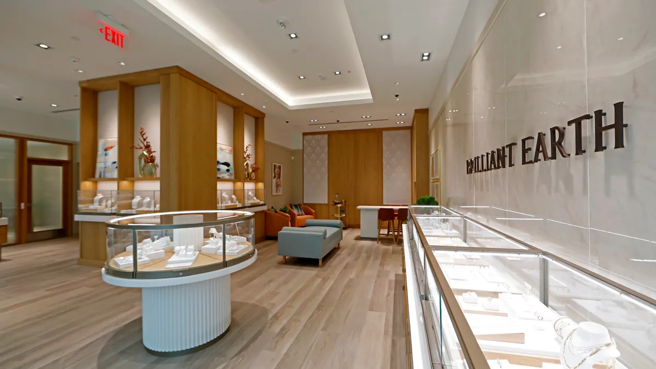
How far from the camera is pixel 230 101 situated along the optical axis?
6.66m

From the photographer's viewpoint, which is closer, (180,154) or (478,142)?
(478,142)

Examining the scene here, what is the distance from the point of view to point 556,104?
140 cm

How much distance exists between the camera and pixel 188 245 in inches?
103

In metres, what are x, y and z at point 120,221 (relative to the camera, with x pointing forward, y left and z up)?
(2.63, 1.97, -0.35)

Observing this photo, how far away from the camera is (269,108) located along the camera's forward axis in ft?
25.0

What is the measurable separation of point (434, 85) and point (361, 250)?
4016 mm

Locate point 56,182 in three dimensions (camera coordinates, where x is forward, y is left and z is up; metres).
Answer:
(8.80, 8.62, 0.05)

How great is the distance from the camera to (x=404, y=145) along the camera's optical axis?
10.0 meters

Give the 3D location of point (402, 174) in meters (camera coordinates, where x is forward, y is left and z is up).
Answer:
(10.02, -2.69, 0.37)

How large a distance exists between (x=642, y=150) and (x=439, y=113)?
15.3ft

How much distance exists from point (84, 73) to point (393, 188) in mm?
8763

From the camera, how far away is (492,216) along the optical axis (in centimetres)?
238

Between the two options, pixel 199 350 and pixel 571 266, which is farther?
pixel 199 350

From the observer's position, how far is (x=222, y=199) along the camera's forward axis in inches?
245

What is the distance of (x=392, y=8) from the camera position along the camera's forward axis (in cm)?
328

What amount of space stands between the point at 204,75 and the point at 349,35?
2.80m

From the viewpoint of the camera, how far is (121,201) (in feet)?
16.8

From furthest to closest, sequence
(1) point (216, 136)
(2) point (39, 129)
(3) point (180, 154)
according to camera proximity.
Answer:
(2) point (39, 129), (1) point (216, 136), (3) point (180, 154)

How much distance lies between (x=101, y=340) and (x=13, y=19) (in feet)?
13.4

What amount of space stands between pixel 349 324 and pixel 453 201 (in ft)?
7.62

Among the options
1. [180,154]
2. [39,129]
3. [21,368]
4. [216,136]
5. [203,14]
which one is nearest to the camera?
[21,368]
